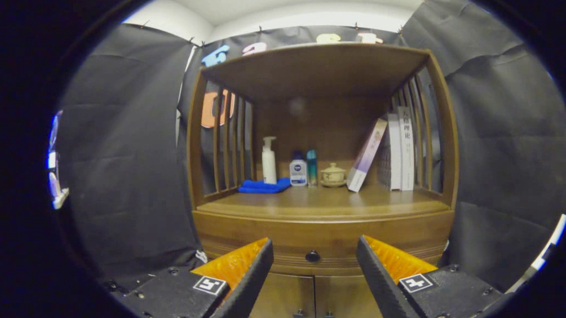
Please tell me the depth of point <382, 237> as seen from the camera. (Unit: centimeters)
Looks like 24.0 cm.
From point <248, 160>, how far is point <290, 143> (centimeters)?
I'd say 17.6 cm.
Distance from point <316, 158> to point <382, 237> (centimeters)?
Roughly 39.6 cm.
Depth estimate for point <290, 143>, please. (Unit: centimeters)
It's 65.5 cm away.
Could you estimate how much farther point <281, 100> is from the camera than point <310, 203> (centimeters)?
Around 27.4 cm deeper.
